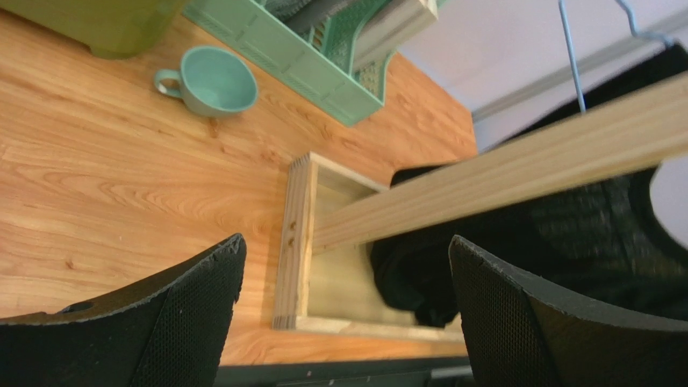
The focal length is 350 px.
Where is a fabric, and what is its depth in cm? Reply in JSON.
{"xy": [581, 235], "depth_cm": 34.2}
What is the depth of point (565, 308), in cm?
7.4
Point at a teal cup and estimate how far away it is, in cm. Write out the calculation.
Location: (218, 87)
Opposite edges: (191, 111), (228, 51)
Span in the image = √((228 - 191)² + (111 - 51)²) = 70 px
Physical span ≈ 8.9 cm
Depth = focal length · physical span / span in the image = 350 · 8.9 / 70 = 44.5 cm
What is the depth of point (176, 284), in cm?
9.0
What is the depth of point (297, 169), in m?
0.505
